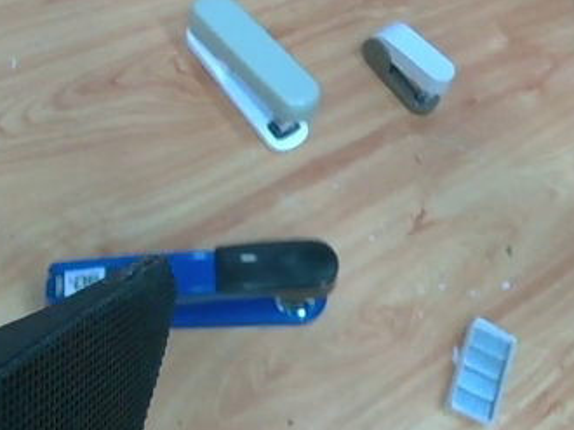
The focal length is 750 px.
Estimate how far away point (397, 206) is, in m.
0.50
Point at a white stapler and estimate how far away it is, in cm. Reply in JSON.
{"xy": [411, 65], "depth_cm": 50.9}
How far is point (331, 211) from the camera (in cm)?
47.8
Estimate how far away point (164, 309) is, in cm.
14.2
